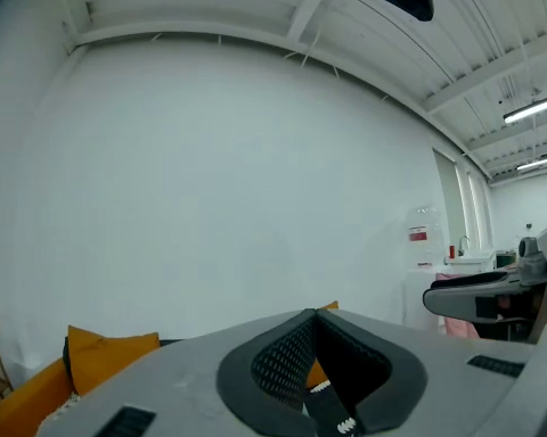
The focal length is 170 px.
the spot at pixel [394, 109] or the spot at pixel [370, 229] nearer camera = the spot at pixel [370, 229]
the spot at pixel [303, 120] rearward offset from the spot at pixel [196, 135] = 0.20 meters
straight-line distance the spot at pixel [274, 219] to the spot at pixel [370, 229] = 0.70 meters
